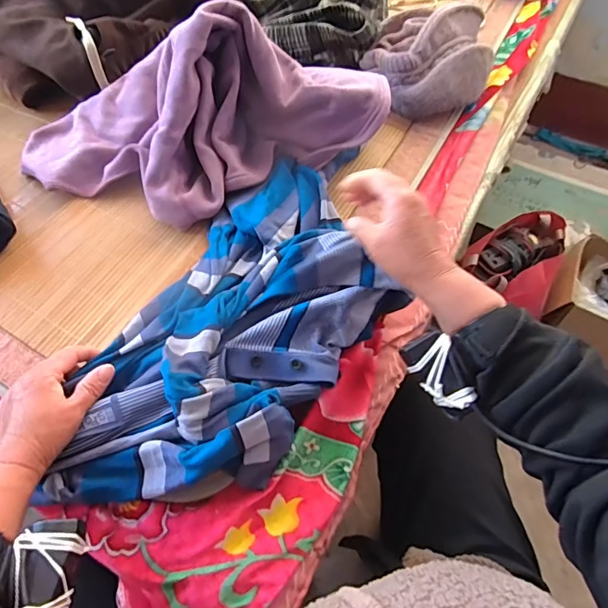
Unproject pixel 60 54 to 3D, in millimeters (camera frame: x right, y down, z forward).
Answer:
(-338, -346, 605)

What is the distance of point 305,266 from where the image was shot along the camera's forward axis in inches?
17.96

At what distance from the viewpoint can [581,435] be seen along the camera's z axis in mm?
333

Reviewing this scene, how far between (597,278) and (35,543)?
1.096m

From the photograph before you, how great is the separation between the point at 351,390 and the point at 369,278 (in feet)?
0.370

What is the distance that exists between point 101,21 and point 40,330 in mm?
439

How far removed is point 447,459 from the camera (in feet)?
1.721

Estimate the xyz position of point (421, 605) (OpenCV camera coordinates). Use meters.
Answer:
(0.065, 0.167, 0.269)

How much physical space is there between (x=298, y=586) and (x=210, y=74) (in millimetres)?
535

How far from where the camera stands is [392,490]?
0.559m

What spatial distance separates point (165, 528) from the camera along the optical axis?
0.386m

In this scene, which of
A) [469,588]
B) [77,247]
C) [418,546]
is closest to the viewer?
[469,588]

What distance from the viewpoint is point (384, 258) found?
15.57 inches

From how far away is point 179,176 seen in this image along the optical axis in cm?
53.9

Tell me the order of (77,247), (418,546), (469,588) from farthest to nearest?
(77,247)
(418,546)
(469,588)

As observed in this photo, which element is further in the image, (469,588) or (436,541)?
(436,541)

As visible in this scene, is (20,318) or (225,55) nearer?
(20,318)

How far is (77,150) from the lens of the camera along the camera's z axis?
0.575 meters

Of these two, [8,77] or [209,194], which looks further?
[8,77]

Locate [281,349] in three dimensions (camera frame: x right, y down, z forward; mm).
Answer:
(-22, 43, 440)

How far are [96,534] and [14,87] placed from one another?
64.5 cm

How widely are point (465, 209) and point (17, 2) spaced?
29.08 inches

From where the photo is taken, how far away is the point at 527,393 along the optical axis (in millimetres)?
360
